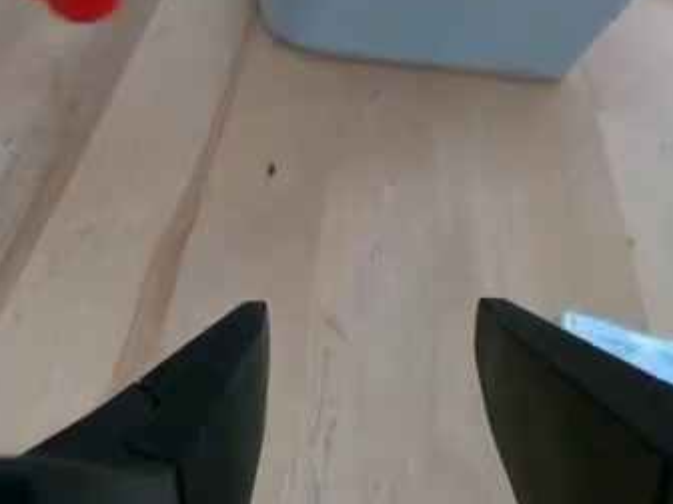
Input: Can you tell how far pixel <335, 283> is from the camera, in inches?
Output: About 9.3 in.
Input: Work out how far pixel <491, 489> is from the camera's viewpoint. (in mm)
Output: About 209 mm.
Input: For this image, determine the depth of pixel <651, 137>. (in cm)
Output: About 35.5 cm.
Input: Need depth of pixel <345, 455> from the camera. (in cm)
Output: About 20.0 cm.
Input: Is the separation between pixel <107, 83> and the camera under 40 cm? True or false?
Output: True.
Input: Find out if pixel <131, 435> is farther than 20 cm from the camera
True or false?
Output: False.
